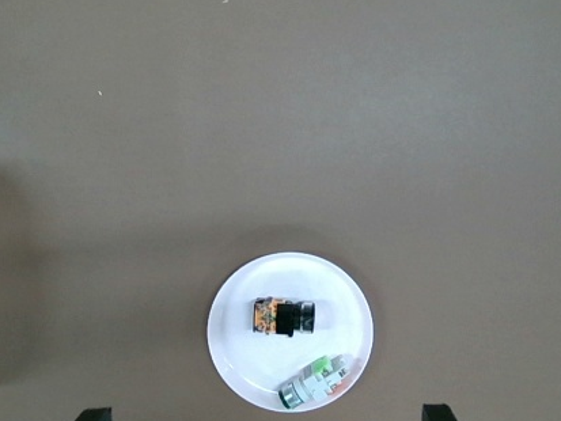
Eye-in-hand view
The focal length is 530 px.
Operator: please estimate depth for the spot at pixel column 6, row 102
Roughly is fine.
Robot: approx. 59 centimetres
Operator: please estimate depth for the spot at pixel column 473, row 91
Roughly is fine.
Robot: approx. 57 centimetres
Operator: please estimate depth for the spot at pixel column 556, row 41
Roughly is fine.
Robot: approx. 56 centimetres
